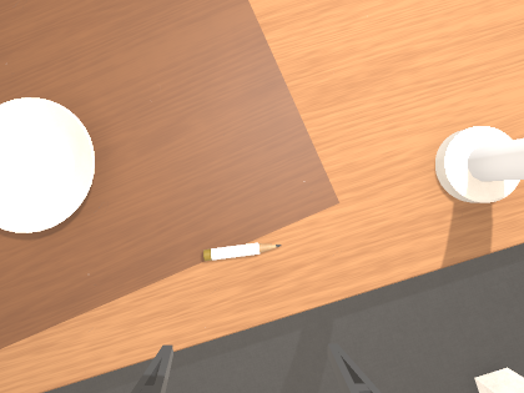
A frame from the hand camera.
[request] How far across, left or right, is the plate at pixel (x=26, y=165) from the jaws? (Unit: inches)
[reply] Left: 10 in
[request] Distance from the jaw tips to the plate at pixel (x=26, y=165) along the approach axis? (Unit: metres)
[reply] 0.28 m
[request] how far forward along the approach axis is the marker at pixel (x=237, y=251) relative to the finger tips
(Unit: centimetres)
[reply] 24 cm
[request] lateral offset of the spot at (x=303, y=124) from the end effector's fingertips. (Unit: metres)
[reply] Right: 0.08 m
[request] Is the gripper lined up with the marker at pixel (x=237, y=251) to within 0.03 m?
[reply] No
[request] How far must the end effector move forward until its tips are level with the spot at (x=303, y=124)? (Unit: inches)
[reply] 11 in
